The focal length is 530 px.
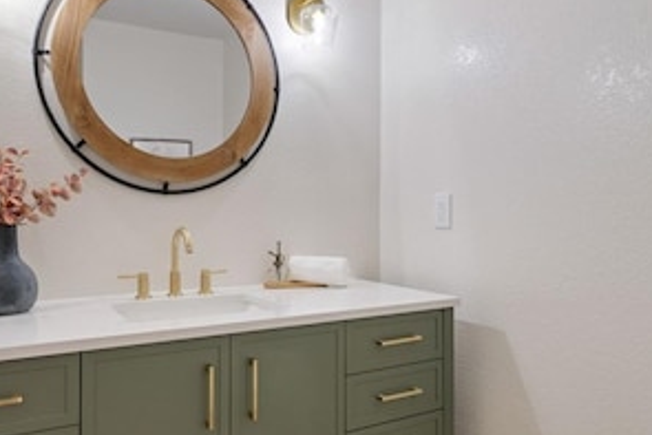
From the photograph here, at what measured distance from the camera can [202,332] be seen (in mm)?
1280

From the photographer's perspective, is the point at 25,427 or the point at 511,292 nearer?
the point at 25,427

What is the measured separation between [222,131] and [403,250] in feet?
2.90

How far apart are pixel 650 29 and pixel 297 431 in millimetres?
1401

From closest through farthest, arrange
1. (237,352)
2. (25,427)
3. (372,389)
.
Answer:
(25,427) → (237,352) → (372,389)

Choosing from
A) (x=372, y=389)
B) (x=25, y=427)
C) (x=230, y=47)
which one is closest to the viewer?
(x=25, y=427)

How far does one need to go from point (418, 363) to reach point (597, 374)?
0.49 meters

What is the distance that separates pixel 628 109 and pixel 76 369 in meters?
1.52

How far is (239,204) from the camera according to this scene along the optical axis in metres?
1.95

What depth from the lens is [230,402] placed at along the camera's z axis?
4.37ft

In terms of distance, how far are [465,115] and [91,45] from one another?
1.29 metres

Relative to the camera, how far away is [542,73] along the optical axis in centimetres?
166

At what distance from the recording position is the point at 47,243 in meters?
1.58

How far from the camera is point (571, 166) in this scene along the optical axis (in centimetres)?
159

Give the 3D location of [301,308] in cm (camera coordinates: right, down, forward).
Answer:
(-8, 26, 153)

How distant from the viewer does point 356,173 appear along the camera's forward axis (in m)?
2.25

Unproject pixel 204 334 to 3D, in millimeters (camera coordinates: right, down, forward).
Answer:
(-305, 287, 1286)

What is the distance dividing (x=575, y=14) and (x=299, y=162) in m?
1.05

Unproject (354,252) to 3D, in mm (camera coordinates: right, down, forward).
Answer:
(109, 147, 2245)

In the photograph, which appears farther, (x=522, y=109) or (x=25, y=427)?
(x=522, y=109)

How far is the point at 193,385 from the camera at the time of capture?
1.28m

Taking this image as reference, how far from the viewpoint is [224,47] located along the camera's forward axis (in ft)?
6.21

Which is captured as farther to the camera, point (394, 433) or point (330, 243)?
point (330, 243)
